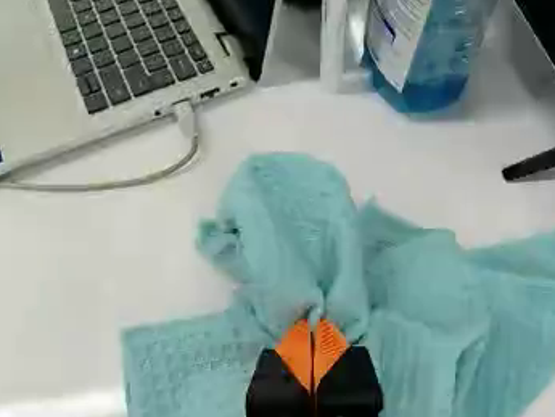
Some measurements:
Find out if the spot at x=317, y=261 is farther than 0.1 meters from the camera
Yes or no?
yes
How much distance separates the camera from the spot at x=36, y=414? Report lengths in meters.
0.214 meters, roughly.
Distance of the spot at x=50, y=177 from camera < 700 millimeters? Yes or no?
yes
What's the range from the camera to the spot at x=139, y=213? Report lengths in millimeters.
That's 282 millimeters.
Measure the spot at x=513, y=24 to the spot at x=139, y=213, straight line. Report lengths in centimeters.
roughly 36.4 centimeters
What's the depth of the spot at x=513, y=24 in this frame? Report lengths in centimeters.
It's roughly 36.0 centimeters from the lens.
